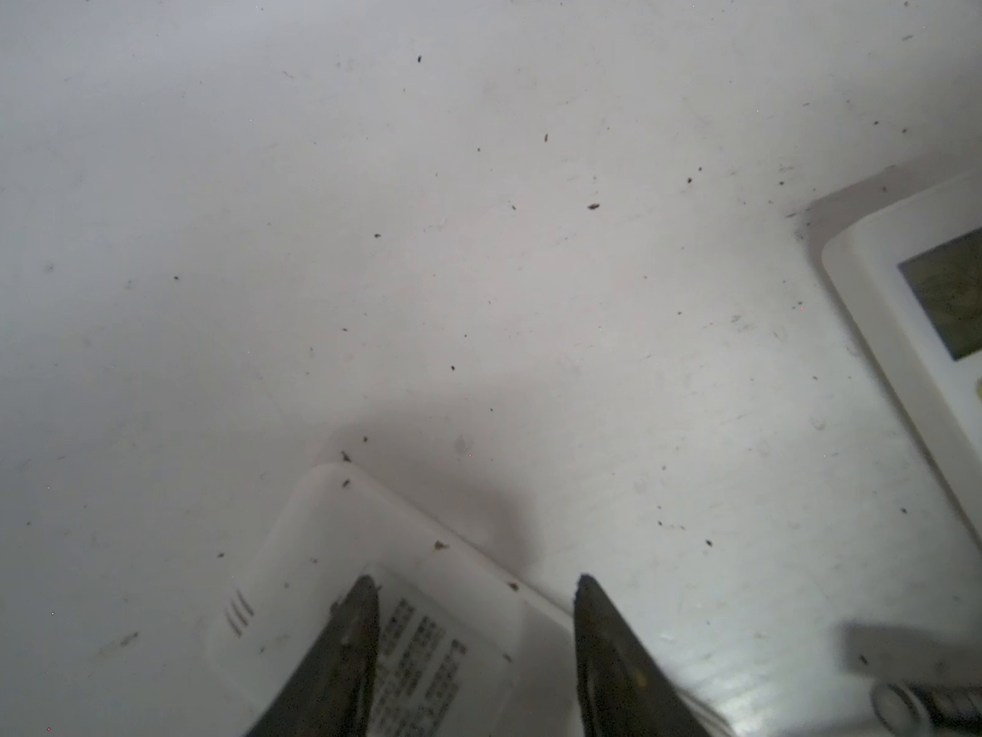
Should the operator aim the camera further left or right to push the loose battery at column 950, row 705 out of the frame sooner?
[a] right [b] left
b
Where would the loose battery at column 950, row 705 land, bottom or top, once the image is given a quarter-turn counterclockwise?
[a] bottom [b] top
b
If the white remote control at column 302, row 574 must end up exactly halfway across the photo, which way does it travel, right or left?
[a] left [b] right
b
